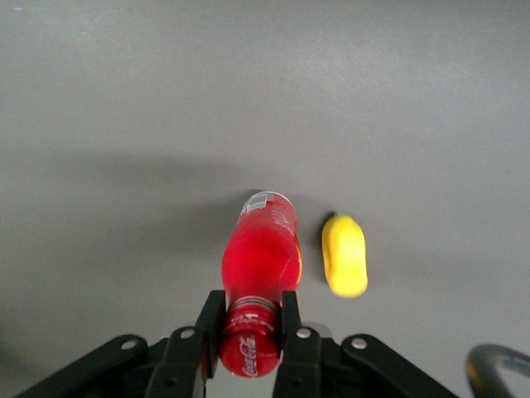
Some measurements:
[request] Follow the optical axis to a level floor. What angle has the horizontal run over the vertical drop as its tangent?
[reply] approximately 17°
